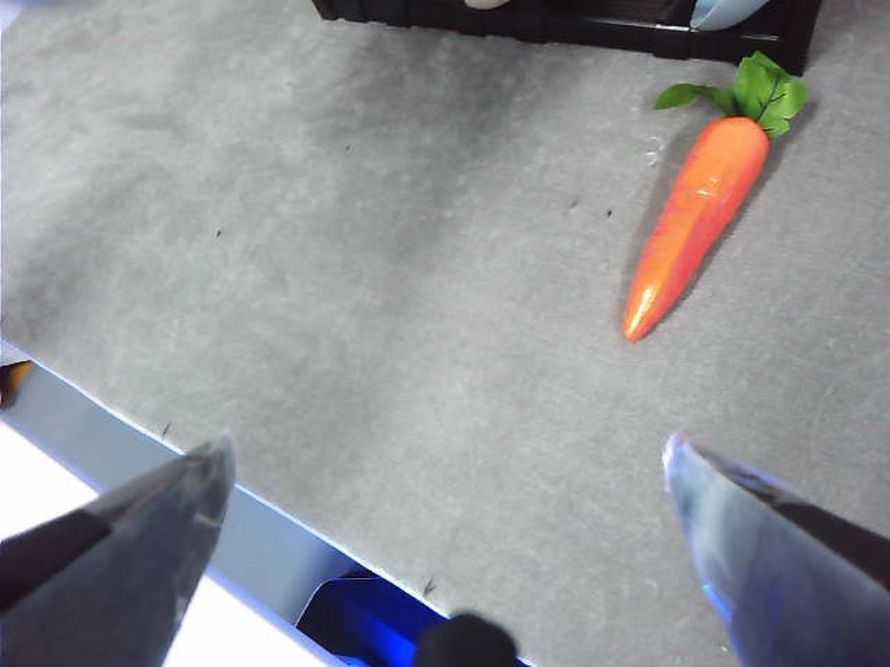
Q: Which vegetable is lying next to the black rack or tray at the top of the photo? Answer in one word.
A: Carrot
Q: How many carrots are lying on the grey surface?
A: Just one
Q: Please give the horizontal and the vertical move that line up the jaws with the carrot at (696, 214). (in centimetres) A rough figure will do.
A: Right by 13 centimeters; up by 1 centimeter.
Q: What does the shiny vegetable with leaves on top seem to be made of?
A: It seems to be made of glossy plastic, like a toy.
Q: What's the forward offset of the carrot at (696, 214) from the fingertips along the tool axis? (in centimetres) A rough figure will do.
A: About 23 centimeters.
